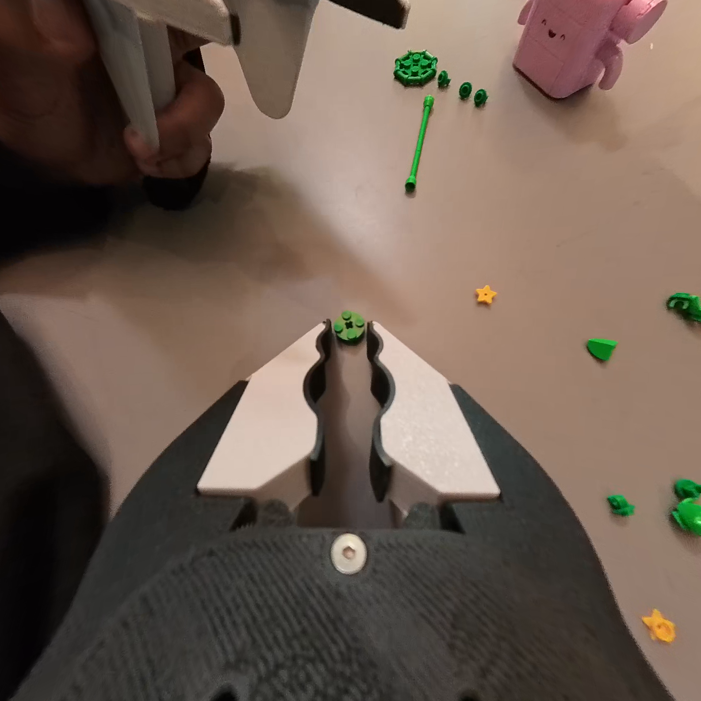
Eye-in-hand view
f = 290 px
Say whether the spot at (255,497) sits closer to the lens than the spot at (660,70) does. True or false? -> true
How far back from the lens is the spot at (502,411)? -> 13.9 centimeters
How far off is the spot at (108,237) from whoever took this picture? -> 18.8 centimeters
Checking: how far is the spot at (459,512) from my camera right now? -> 6.0 centimeters
